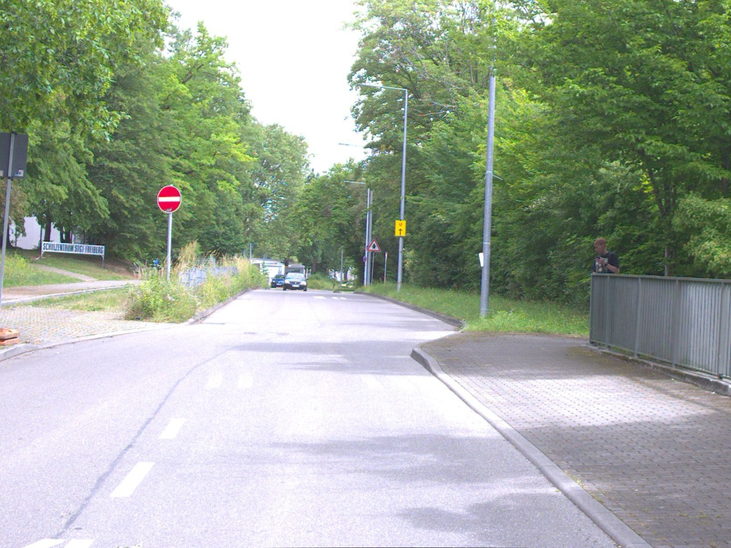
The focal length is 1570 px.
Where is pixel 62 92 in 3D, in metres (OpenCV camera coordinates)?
(-3.68, -2.19, 19.10)

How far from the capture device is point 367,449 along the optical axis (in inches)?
481

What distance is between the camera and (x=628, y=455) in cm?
1169

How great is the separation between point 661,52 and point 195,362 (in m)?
7.34

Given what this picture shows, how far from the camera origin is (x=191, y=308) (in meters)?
32.0

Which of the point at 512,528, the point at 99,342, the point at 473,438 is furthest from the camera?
the point at 99,342

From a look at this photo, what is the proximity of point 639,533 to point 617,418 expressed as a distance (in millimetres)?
5808

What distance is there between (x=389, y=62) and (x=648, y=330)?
45859 mm

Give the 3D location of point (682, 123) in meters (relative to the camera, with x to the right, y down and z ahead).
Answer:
(4.34, -2.06, 21.36)

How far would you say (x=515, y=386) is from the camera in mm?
17735

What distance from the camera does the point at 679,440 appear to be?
12528mm

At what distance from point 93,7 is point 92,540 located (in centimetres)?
1103

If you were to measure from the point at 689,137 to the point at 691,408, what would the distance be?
6.07 m

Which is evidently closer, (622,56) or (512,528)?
(512,528)

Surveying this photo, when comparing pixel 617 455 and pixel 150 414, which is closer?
pixel 617 455

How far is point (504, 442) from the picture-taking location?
12671 mm

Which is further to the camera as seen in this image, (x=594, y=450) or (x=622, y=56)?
(x=622, y=56)

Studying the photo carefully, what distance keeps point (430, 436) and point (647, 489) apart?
3.12 metres

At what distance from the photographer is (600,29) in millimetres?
21166

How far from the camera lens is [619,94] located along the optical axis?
63.5 ft

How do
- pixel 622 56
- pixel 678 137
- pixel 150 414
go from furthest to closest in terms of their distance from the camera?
pixel 622 56 > pixel 678 137 > pixel 150 414

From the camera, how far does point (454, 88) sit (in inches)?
2461

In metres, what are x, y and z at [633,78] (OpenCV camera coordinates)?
(3.87, -2.81, 22.57)
